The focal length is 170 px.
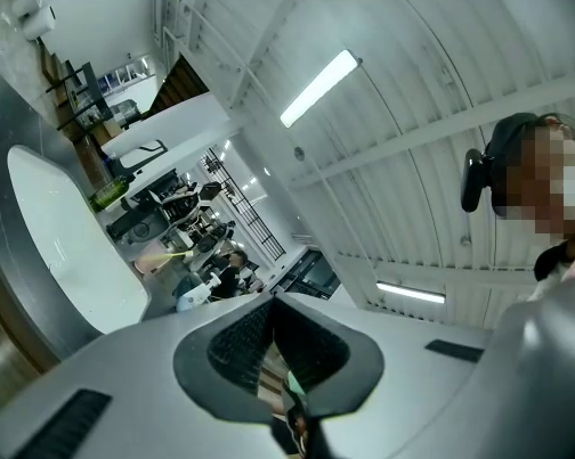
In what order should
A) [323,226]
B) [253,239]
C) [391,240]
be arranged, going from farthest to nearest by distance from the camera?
[253,239], [323,226], [391,240]

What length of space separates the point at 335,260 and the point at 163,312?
372.6 centimetres

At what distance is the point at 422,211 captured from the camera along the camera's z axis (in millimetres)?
1821

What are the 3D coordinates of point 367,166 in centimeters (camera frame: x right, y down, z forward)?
(101.8, -75.9, 197.4)

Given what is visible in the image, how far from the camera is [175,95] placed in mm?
2851

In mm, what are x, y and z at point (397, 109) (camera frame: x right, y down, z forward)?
(1091, -1104, 1279)

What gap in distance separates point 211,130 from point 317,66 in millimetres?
1921

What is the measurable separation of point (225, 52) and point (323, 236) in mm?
3950

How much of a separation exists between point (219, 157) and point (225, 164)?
229 millimetres

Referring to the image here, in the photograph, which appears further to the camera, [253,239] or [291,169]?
[253,239]

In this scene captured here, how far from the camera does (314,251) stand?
517.6 centimetres

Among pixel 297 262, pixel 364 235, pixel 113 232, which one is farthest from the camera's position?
pixel 297 262

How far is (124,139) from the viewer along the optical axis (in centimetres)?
190.0

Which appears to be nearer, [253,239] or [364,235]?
[364,235]

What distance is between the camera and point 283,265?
484.1 cm

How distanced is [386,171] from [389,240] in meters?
1.179

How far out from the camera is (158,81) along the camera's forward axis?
2722 millimetres

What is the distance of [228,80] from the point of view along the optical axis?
7.658ft

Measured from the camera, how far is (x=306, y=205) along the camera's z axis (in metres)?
3.304

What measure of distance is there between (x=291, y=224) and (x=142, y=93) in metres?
5.380

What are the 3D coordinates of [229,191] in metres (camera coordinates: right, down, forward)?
(-1.452, -0.939, 4.099)

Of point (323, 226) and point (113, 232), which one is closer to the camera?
point (113, 232)

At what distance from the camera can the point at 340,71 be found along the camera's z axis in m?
1.102
